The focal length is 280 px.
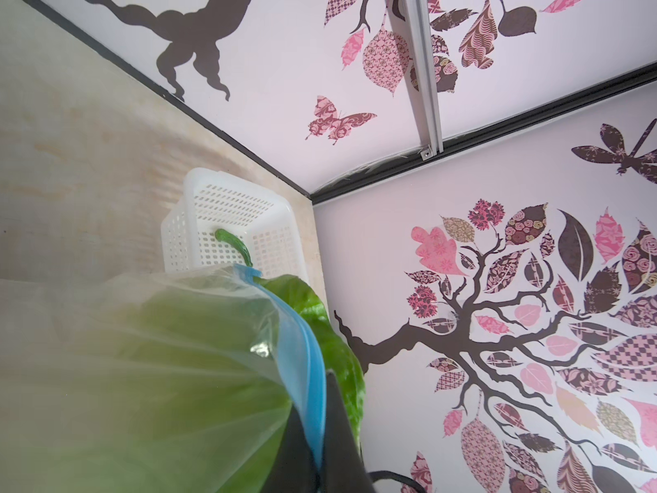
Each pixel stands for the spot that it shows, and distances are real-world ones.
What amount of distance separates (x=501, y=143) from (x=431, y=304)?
0.470 meters

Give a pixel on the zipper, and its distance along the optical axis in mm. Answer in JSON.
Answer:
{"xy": [311, 362], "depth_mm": 90}

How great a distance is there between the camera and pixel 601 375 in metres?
0.642

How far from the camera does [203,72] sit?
47.1 centimetres

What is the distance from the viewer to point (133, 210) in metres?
0.355

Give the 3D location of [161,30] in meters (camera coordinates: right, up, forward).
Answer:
(-0.255, 0.307, 0.392)

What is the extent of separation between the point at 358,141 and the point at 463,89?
0.275 metres

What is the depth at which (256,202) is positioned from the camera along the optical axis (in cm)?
47.7

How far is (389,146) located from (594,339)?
0.656 metres

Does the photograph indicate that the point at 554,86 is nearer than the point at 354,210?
Yes

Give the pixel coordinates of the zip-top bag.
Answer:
(23, 319)

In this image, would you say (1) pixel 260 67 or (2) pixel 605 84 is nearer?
(1) pixel 260 67

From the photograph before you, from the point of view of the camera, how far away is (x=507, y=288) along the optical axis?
736 millimetres

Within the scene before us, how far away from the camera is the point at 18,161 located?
0.256 m

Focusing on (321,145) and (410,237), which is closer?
(321,145)

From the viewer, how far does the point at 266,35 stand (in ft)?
1.456

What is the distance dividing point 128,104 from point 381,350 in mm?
802

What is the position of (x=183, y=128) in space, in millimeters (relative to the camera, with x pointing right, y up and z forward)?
(-260, 197, 470)

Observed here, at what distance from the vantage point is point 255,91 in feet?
1.776
